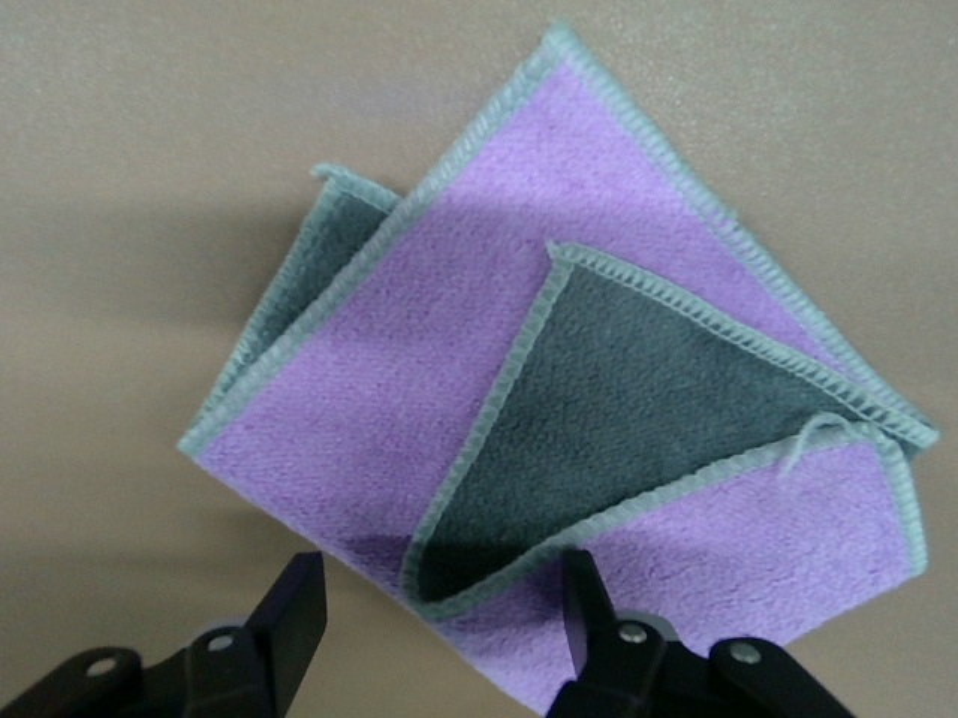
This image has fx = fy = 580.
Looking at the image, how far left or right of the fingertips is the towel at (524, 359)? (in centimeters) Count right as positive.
2.2
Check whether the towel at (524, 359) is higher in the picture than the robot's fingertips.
yes
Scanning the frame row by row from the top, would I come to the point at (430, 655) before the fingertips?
no
